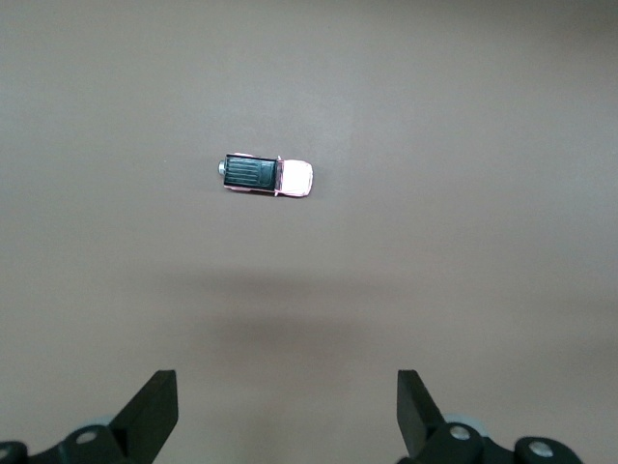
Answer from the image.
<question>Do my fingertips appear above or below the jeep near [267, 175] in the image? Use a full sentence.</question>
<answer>The fingertips appear below the jeep near [267, 175] in the image.</answer>
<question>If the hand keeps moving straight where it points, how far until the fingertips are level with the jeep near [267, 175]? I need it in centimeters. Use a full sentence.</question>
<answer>Moving straight along its axis, the tool tip reaches the level of the jeep near [267, 175] after 37 cm.</answer>
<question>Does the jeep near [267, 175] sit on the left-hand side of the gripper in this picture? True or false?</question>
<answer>true</answer>
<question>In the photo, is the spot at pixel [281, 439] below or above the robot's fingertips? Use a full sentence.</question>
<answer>The spot at pixel [281, 439] appears below the robot's fingertips in the photo.</answer>
